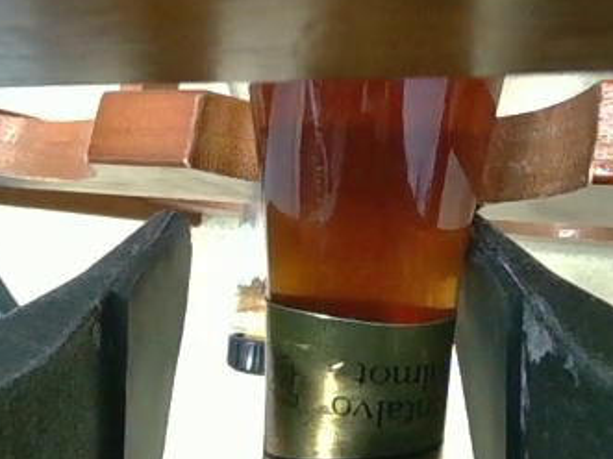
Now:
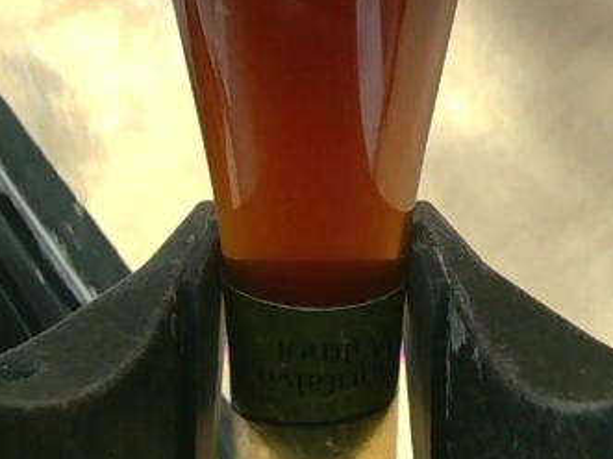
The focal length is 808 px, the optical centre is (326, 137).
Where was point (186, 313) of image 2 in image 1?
on the gripper
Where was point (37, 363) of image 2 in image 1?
on the gripper
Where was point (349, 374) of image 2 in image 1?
moved
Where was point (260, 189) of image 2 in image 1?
moved
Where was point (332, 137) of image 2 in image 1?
moved
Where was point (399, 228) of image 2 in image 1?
on the gripper
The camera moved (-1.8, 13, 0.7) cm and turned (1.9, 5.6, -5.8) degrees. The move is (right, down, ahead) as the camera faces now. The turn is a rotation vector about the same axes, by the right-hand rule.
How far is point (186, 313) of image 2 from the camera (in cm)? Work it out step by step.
Match in image 1: it moves with the camera, so can't triangulate
Depth by eye ≈ 9.7 cm
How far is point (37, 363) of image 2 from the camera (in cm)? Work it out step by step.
Match in image 1: it moves with the camera, so can't triangulate
Depth by eye ≈ 7.7 cm
